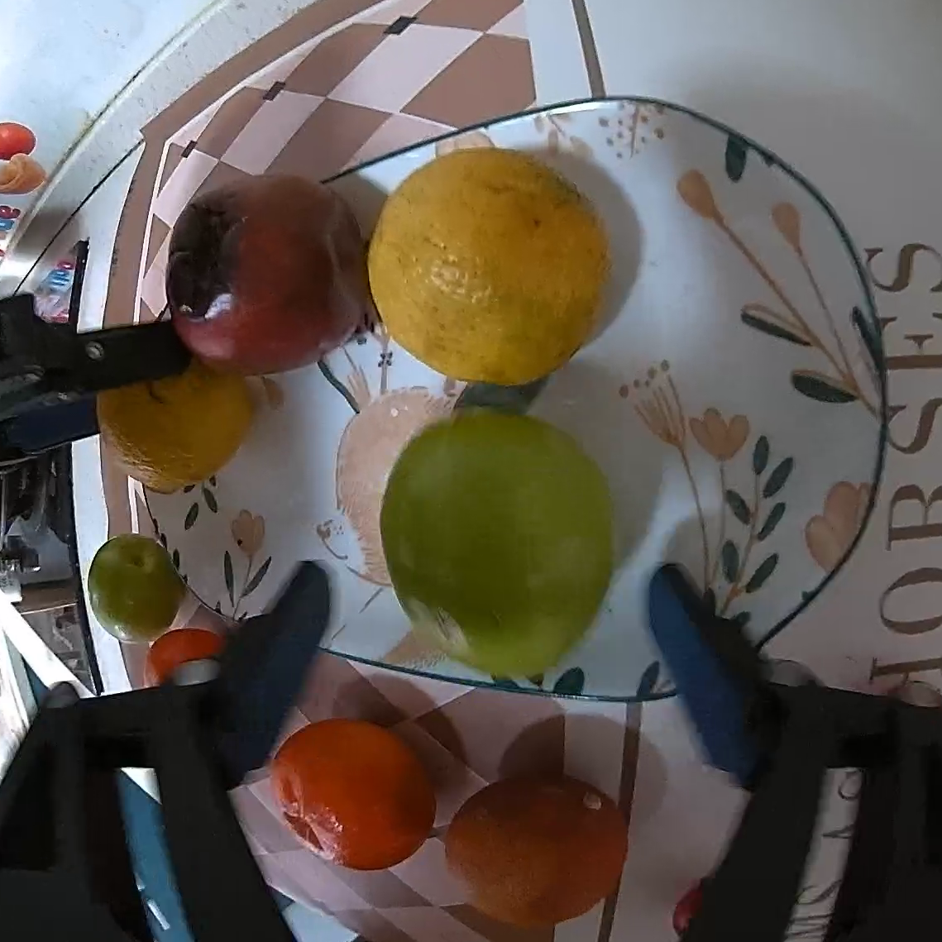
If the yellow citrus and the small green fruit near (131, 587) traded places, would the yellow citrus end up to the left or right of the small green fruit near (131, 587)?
left
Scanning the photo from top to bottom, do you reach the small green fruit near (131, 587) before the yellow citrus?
no
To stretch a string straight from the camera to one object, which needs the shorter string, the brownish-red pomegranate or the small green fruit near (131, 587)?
the brownish-red pomegranate
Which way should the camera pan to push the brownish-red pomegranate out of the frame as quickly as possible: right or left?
right
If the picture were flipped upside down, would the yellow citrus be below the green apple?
yes
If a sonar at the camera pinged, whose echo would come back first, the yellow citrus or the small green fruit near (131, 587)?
the yellow citrus
